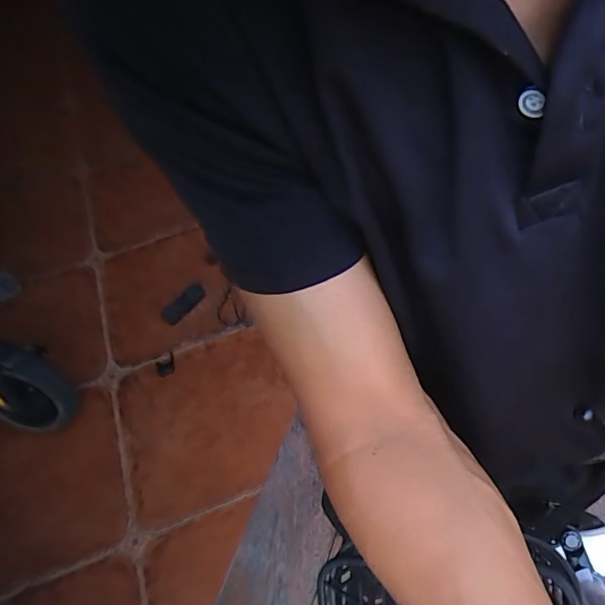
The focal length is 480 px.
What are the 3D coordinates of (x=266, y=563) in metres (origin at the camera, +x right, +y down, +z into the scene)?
(-0.078, 0.565, 0.997)

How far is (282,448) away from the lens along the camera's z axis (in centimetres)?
115.2

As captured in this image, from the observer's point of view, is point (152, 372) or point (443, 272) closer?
point (443, 272)

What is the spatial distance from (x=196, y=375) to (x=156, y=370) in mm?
104

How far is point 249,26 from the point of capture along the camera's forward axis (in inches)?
7.38

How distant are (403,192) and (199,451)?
111.0 centimetres

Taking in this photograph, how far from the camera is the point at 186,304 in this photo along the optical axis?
1446 millimetres

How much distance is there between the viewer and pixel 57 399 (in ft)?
4.151

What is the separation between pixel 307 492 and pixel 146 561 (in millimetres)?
364

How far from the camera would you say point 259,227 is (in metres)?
0.231

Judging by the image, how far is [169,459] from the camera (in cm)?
118.0

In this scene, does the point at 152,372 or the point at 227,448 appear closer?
the point at 227,448

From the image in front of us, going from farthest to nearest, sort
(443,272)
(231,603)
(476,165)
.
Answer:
(231,603) > (443,272) > (476,165)

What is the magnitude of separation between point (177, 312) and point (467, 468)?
4.161 ft

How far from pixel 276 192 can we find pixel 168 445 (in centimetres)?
111.8

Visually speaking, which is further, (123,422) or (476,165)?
(123,422)

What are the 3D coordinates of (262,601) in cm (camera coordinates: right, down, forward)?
(-8.4, 62.6, 95.5)

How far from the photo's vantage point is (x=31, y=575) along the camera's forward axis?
105.6 cm

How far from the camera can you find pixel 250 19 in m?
0.187

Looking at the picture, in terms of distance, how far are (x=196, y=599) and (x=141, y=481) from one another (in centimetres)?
29.9

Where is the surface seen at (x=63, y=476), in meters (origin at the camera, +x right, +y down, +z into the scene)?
(-0.540, 0.408, 1.167)

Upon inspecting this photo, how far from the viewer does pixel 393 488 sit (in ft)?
0.765

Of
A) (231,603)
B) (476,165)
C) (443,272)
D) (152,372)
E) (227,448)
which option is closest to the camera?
(476,165)
